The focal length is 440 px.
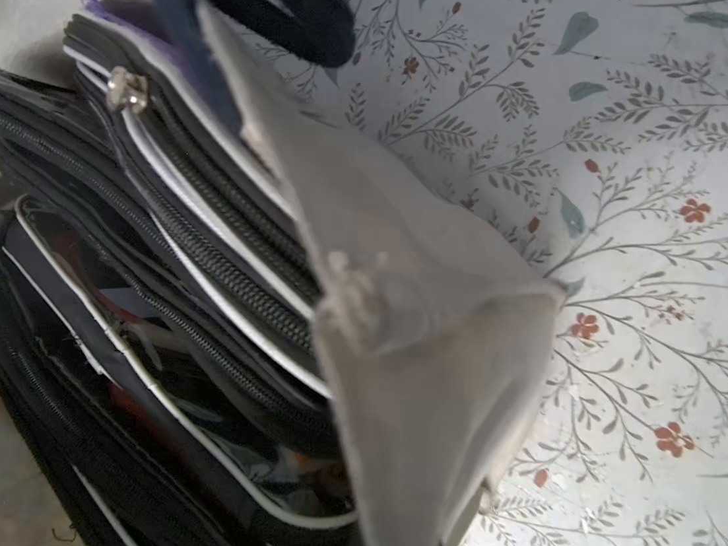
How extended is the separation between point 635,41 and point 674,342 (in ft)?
0.60

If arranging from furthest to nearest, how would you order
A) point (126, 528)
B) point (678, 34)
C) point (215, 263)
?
1. point (678, 34)
2. point (126, 528)
3. point (215, 263)

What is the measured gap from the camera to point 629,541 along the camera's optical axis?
25.7 cm

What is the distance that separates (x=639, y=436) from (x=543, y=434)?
5.6 centimetres

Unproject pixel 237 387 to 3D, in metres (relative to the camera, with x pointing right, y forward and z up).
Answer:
(-0.043, 0.162, -0.037)

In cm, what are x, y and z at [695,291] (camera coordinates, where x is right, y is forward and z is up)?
(20.1, 25.1, -1.0)

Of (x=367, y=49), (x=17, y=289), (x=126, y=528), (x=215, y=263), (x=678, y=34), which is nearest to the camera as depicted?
(x=215, y=263)

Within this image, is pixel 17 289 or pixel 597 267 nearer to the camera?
pixel 17 289

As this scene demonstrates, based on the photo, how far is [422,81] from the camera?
334 millimetres

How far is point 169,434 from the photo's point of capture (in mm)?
191

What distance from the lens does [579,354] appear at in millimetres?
275

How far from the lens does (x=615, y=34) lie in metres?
0.28

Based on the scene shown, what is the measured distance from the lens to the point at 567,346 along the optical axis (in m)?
0.28

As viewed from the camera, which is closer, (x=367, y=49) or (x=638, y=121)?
(x=638, y=121)

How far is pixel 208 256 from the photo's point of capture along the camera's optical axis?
0.15 meters

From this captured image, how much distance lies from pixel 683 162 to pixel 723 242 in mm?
51

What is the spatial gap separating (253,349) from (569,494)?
228 millimetres

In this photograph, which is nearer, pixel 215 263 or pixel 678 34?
pixel 215 263

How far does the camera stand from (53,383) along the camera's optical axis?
0.22 m

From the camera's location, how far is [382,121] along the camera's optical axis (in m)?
0.34

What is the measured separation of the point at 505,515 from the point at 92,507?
23.1cm

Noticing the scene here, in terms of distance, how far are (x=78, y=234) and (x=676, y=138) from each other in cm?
33.2

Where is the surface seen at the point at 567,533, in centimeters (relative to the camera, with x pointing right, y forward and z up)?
(12.8, 27.1, -15.1)
